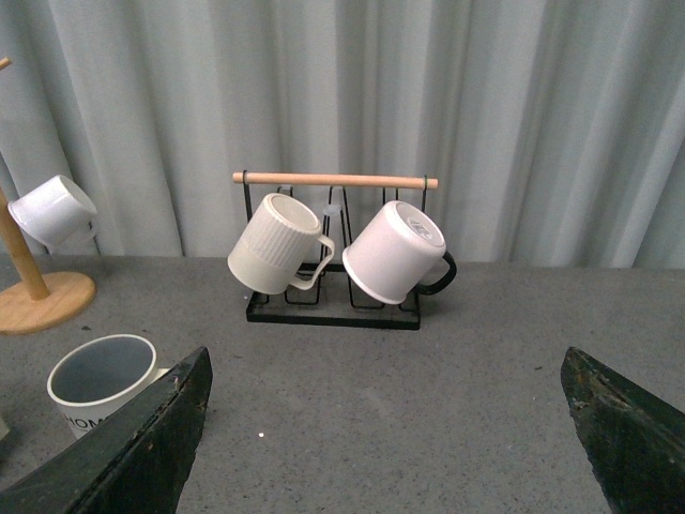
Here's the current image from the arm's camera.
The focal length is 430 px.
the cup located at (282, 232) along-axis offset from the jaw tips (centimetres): 34
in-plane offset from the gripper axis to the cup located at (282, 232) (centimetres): 8 left and 14 down
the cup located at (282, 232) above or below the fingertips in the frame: above
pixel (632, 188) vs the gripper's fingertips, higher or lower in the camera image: higher
